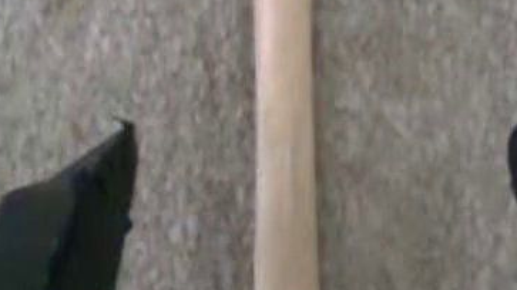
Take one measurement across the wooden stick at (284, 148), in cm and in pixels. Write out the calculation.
Actual size ≈ 1.2 cm
Endpoints: (256, 148), (313, 148)
Apparent size = 313 - 256 = 57 px
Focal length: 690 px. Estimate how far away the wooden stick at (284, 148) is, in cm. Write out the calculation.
Distance = focal length * actual size / apparent size = 690 * 1.2 / 57 = 14.5 cm
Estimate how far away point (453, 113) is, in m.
0.15
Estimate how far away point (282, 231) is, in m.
0.14
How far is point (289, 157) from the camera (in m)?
0.14
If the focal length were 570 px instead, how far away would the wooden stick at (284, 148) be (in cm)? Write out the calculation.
Distance = focal length * actual size / apparent size = 570 * 1.2 / 57 = 12.0 cm
